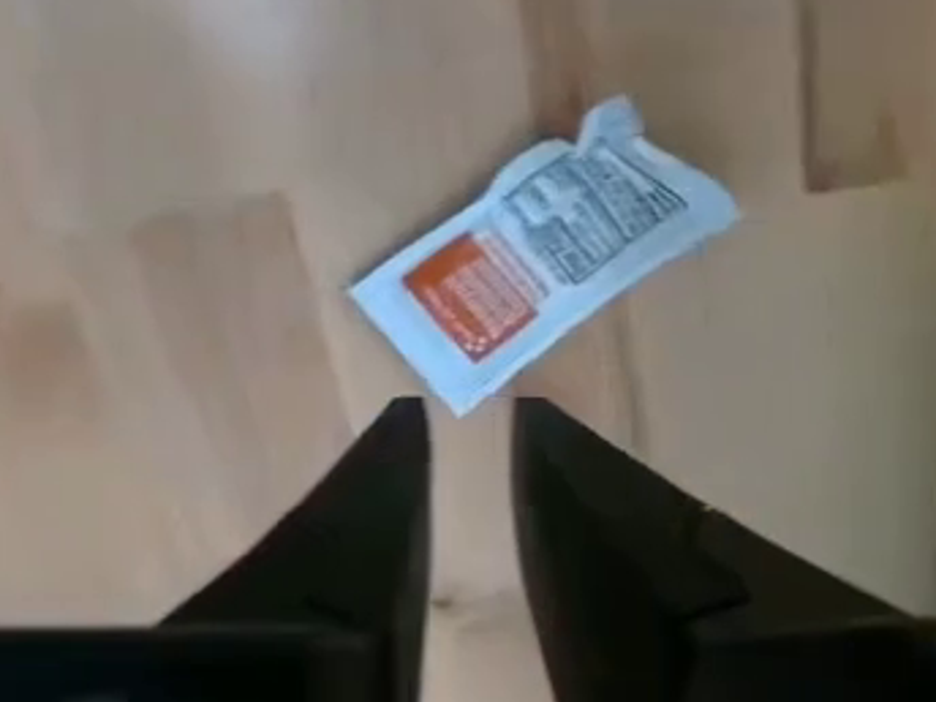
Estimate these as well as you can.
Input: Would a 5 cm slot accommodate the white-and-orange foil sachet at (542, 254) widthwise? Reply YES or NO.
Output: YES
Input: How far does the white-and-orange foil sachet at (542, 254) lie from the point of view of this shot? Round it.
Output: 16 cm
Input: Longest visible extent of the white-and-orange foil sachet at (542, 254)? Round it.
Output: 6 cm
